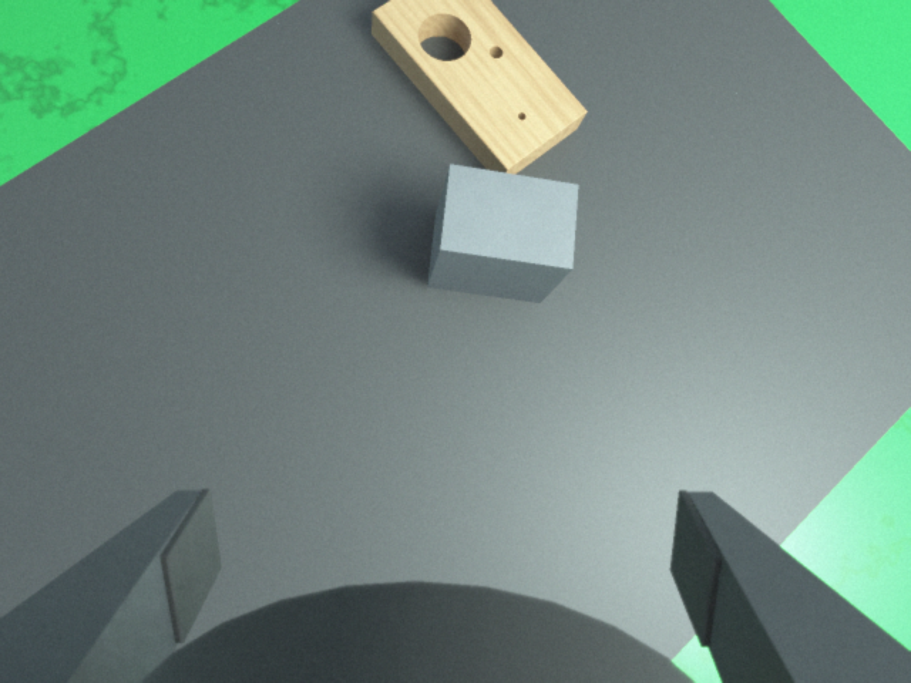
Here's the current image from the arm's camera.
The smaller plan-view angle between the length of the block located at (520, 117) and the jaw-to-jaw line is 50°.
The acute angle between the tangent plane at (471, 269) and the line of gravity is 0°.
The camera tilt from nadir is 15°.
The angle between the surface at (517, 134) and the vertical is 90°.
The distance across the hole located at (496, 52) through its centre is 8mm.
